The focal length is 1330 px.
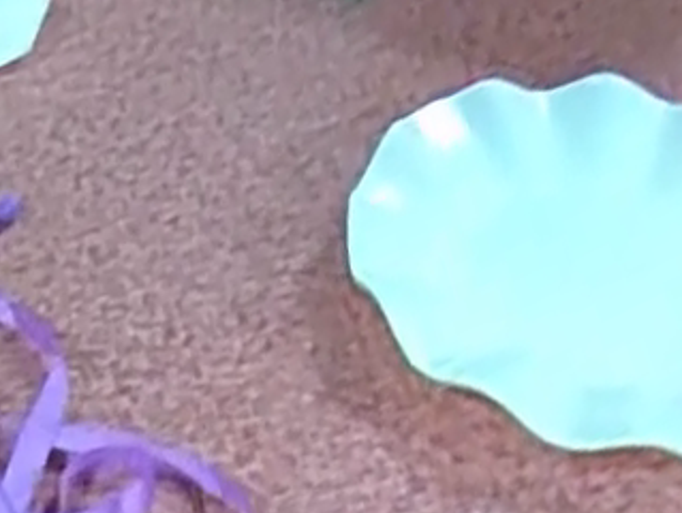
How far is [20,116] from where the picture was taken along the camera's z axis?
531 millimetres

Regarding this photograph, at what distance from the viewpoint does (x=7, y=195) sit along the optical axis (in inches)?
19.59

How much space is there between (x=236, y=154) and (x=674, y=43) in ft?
0.66

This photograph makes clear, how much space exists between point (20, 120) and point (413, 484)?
0.23 meters

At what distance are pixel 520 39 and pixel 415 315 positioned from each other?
187 millimetres

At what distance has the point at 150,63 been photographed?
0.56m

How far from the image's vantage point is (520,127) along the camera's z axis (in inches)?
20.22

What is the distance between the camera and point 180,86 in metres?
0.55

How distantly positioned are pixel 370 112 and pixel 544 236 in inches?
4.05

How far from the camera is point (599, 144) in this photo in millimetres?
514

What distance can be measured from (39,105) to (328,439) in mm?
204

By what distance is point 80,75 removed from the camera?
55.3 centimetres

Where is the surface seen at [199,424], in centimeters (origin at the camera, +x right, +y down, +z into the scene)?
(-4.5, 5.4, 42.4)

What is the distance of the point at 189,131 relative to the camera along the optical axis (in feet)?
1.75

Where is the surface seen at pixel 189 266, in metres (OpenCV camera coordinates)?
(-0.054, 0.003, 0.476)

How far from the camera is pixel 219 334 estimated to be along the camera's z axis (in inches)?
17.79

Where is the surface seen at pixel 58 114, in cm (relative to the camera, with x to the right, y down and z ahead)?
(-11.5, -5.8, 53.5)
